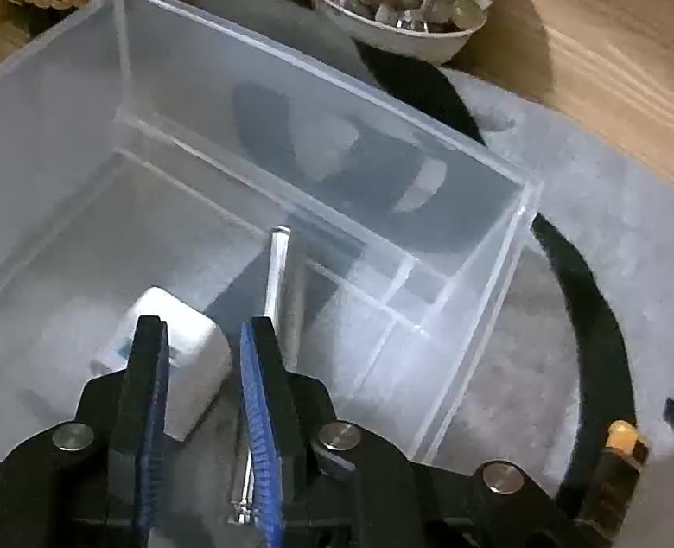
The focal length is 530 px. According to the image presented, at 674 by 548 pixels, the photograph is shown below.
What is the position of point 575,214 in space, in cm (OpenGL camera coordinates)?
(12.4, 2.6, -25.5)

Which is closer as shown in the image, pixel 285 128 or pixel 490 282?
pixel 490 282

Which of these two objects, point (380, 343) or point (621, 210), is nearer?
point (380, 343)

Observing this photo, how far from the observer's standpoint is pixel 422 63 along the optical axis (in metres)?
0.262

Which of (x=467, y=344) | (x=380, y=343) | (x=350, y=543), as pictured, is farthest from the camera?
(x=380, y=343)

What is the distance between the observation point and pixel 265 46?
0.512 ft

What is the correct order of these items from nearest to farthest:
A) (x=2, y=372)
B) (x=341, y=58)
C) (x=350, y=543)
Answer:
(x=350, y=543)
(x=2, y=372)
(x=341, y=58)

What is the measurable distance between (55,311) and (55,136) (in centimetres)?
6.6

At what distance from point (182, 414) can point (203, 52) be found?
0.119m

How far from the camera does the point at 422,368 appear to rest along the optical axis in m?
0.196

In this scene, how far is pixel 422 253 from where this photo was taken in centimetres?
19.5

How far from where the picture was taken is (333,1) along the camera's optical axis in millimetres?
250

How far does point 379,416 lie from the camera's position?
0.185 metres

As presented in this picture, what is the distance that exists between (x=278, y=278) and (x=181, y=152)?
7.2 centimetres

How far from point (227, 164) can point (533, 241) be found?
0.474 feet

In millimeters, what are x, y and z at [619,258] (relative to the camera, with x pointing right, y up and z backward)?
(147, 3, -247)

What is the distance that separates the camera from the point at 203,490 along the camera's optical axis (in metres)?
0.158

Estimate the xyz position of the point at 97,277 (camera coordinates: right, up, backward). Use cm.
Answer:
(-8.9, -0.3, -18.6)

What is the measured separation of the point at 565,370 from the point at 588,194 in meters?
0.104

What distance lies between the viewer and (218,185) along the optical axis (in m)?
0.212

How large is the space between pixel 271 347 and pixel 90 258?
0.380 feet

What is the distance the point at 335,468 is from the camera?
0.265 feet

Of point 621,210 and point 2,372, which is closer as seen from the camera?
point 2,372
